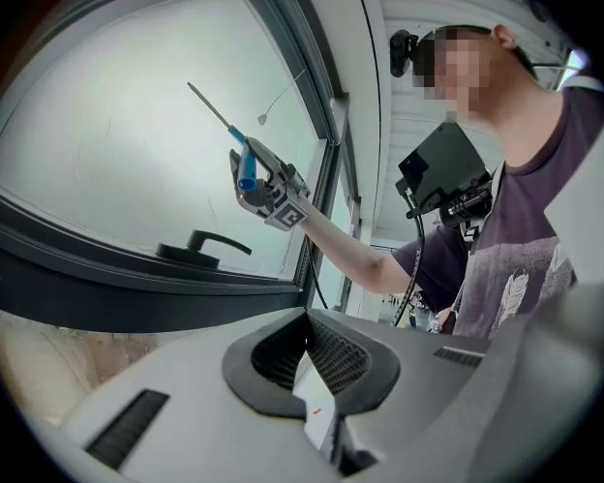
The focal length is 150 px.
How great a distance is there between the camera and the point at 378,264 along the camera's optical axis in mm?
320

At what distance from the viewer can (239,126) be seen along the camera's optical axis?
29.5cm

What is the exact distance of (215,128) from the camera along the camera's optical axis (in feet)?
0.79

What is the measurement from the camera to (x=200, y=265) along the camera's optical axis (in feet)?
0.76

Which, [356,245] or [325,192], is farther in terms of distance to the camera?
[325,192]

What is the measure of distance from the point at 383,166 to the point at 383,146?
13.50 inches

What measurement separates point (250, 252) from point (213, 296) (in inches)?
4.66

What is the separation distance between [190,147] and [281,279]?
0.43 metres

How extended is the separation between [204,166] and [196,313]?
27.8cm

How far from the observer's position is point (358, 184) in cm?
203.4

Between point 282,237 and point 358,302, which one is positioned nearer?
point 282,237

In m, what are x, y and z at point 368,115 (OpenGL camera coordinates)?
(0.608, 1.157, -1.015)

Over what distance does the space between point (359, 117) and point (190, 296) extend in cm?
167.5

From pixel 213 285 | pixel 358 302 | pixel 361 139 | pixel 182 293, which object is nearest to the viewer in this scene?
pixel 182 293

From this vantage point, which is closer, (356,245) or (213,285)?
(213,285)

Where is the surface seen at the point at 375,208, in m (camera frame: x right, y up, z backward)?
(1.450, 0.652, -2.676)

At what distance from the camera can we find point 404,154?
1.54 metres

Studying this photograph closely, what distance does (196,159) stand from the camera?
226mm

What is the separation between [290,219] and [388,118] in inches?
62.82

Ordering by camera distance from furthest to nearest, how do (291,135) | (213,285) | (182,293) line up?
(291,135), (213,285), (182,293)

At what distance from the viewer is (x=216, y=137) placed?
0.25 m

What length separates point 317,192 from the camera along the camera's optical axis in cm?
63.8

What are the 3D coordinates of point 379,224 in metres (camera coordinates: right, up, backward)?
(2.063, 0.457, -3.576)
